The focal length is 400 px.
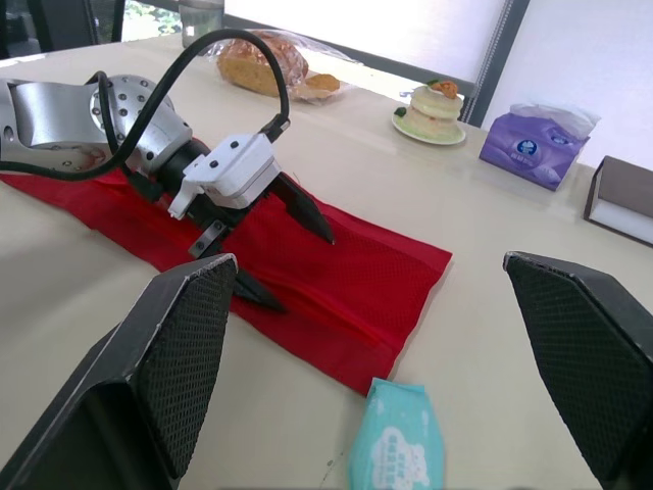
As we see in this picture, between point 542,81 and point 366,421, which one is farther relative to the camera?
point 542,81

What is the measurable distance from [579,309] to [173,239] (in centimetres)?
32.3

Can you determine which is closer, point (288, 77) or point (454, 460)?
point (454, 460)

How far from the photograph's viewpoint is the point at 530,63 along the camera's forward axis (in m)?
0.720

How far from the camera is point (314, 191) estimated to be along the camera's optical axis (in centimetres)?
43.1

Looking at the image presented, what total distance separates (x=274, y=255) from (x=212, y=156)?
0.110 metres

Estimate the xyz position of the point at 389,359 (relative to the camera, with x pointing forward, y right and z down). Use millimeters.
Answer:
(279, 42, 80)

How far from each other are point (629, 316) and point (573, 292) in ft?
0.033

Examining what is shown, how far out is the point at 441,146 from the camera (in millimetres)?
584

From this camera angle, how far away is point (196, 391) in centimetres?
7.4

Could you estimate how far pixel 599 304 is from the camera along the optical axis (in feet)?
0.225

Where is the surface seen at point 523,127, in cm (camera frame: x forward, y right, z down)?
(52.8, 26.1, -16.0)

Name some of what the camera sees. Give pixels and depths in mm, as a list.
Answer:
- teal packet [392, 449]: 217 mm

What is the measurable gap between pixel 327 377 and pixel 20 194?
33.4 centimetres

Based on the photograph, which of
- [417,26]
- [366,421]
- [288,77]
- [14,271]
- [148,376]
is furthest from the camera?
[417,26]

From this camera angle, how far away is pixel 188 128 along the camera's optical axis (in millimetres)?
290

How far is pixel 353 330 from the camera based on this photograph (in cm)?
29.5

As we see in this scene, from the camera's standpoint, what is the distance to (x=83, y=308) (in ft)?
0.931
